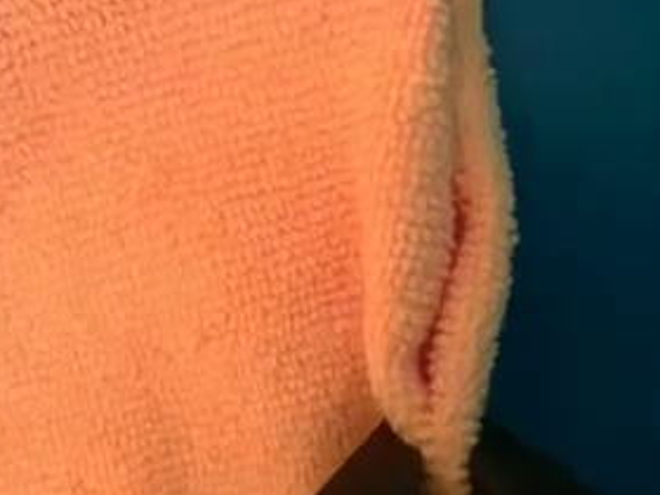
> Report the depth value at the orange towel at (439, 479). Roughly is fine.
4 in
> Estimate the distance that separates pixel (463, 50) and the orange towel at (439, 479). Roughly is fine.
2 in
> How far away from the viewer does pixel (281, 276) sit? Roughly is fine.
4 in
